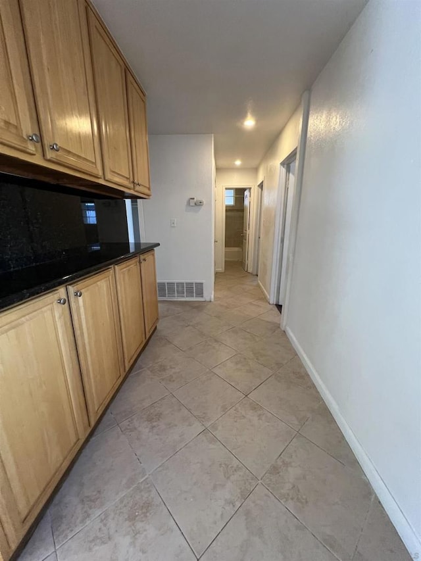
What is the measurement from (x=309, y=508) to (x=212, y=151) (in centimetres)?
359

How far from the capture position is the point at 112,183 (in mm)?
1606

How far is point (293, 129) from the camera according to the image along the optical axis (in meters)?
2.42

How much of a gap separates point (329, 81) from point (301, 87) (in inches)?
17.1

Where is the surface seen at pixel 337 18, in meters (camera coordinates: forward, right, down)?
(1.30, 0.74, -1.53)

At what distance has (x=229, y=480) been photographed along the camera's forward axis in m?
1.09

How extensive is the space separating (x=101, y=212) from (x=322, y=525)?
2621 mm

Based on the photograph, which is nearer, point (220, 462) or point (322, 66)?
point (220, 462)

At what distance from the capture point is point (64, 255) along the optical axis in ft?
5.47

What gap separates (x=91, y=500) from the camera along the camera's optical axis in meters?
1.01

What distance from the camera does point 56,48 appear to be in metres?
1.04

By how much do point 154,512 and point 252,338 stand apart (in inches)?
66.0

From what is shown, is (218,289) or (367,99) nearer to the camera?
(367,99)

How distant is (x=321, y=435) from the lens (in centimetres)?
133

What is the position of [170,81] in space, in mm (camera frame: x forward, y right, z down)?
(1907, -342, -1710)

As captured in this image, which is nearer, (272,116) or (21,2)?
(21,2)

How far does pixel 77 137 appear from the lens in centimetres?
121

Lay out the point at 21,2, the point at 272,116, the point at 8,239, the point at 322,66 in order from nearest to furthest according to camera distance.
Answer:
the point at 21,2 < the point at 8,239 < the point at 322,66 < the point at 272,116

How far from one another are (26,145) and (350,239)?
5.46ft

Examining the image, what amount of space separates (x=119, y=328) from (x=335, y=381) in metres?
1.50

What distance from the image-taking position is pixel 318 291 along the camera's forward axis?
1.74 metres

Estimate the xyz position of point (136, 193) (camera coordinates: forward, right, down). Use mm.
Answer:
(2059, -685, -804)

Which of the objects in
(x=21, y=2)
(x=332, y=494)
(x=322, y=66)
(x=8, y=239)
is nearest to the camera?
(x=21, y=2)
